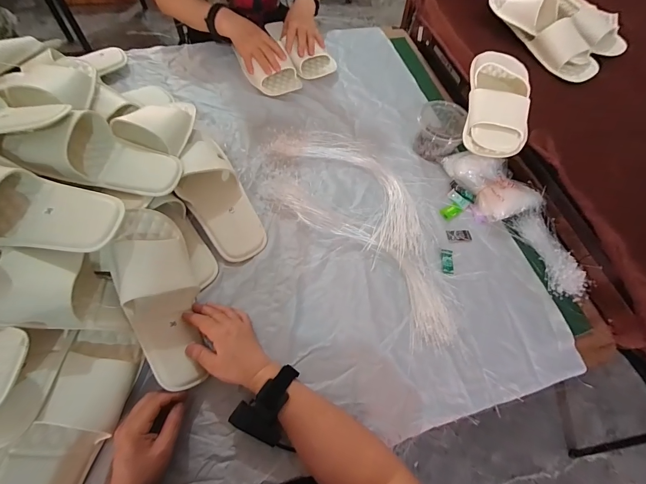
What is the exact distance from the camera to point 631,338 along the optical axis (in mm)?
547

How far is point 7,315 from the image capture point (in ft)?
1.23

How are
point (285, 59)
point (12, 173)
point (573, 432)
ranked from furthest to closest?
point (573, 432)
point (285, 59)
point (12, 173)

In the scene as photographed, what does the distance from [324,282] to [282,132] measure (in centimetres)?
33.8

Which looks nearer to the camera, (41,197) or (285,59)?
(41,197)

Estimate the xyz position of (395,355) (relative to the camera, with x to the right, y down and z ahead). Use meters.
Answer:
(0.114, 0.180, 0.504)

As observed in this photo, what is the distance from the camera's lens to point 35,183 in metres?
0.44

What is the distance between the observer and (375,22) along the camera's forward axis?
2.10m

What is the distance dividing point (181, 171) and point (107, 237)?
0.17 m

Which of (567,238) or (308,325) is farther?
(567,238)

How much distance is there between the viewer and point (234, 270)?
55.3 cm

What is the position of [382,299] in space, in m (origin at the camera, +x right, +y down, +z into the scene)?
(0.103, 0.099, 0.547)

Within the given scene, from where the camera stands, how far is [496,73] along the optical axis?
0.67 meters

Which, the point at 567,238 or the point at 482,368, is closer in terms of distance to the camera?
the point at 482,368

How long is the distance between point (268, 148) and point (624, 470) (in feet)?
4.94

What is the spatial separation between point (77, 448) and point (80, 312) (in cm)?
17.8

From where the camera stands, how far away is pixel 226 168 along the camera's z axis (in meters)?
0.60

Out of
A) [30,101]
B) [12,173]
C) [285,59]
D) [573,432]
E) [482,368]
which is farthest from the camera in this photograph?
[573,432]

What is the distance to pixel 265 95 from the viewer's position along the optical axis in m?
0.75

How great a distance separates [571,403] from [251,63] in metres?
1.50

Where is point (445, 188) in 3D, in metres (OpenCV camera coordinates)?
(0.256, -0.113, 0.667)

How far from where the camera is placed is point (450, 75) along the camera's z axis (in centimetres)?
81.1

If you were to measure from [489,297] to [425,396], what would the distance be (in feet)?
0.69
